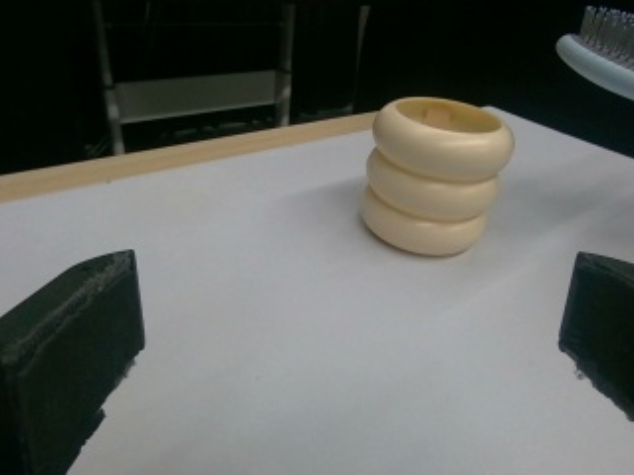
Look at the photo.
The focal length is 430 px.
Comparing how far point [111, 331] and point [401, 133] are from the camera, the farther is point [401, 133].
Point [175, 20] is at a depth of 156 centimeters.
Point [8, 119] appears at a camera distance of 125 centimeters.
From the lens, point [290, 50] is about 179 centimeters away.
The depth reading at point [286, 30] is 174 centimeters.
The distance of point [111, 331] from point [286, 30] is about 187 centimeters.
